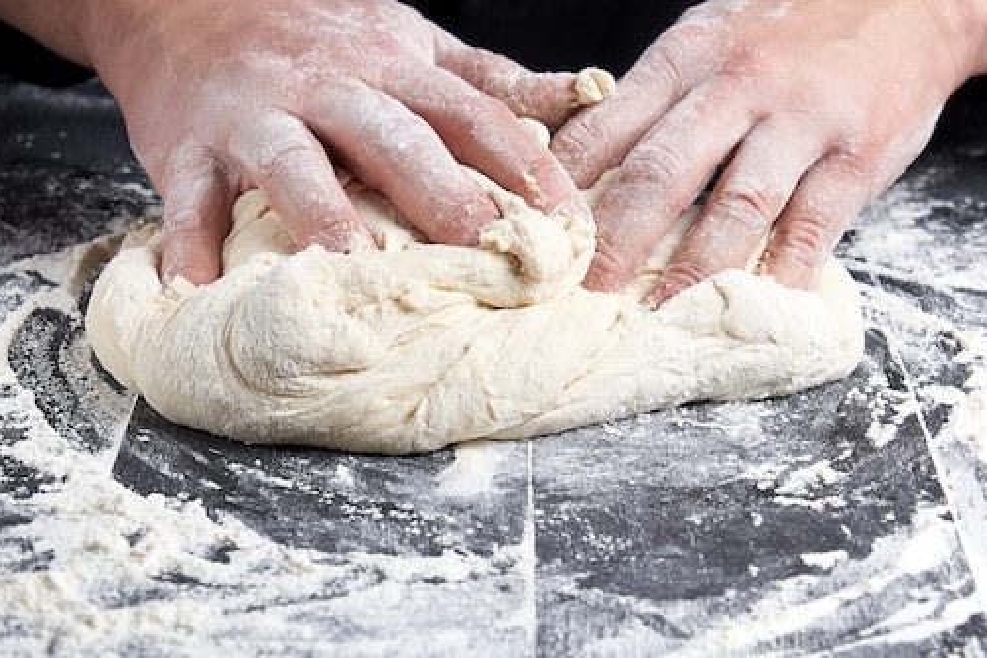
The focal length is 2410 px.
real length of the dough located at (448,335)?
(1) 28.0 cm
(2) 84.4 cm
(3) 48.6 cm
1
Find the distance between the dough located at (448,335) and the camera.
(1) 87.1 cm
(2) 143.9 cm
1
